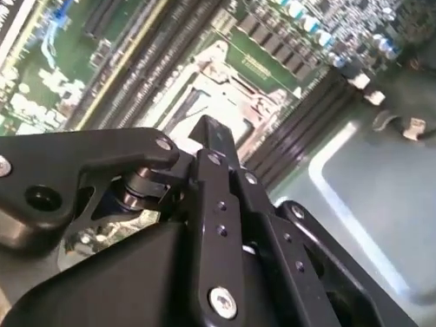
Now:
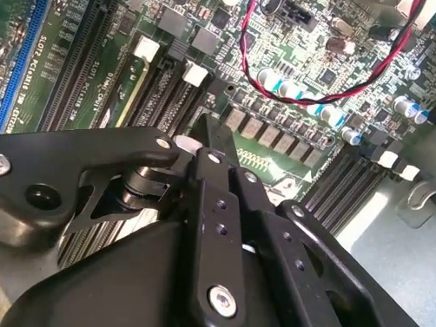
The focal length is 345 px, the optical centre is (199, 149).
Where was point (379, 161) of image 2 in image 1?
[354, 81]
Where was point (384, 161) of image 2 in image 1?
[358, 82]
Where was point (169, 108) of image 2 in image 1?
[200, 5]
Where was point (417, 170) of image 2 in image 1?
[383, 96]
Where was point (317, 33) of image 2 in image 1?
out of view
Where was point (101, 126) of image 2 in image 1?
[147, 8]
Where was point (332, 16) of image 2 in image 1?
out of view
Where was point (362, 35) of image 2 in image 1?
out of view
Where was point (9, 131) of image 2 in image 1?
out of view
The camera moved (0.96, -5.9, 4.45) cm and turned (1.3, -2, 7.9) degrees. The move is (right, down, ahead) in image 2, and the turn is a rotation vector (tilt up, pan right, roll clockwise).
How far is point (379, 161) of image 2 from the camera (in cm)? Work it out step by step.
Match in image 1: (354, 81)
Lens distortion: small
Without the rotation = (354, 81) rotated by (-1.3, 2, -7.9) degrees = (357, 66)
Shift in y = 66 - 161 = -95 px
Pixels from centre = 66 - 149 = -83 px
Depth = (focal length · move down - pixels from centre · move ahead) / shift = (345 · (-5.9) - (-83) · 4.45) / (-95) = (-2035.5 - (-369.35)) / (-95) = -1666.15 / (-95) = 17.5 cm
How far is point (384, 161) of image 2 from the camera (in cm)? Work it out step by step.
Match in image 1: (358, 82)
Lens distortion: small
Without the rotation = (358, 82) rotated by (-1.3, 2, -7.9) degrees = (362, 67)
Shift in y = 67 - 161 = -94 px
Pixels from centre = 67 - 149 = -82 px
Depth = (focal length · move down - pixels from centre · move ahead) / shift = (345 · (-5.9) - (-82) · 4.45) / (-94) = (-2035.5 - (-364.9)) / (-94) = -1670.6 / (-94) = 17.8 cm
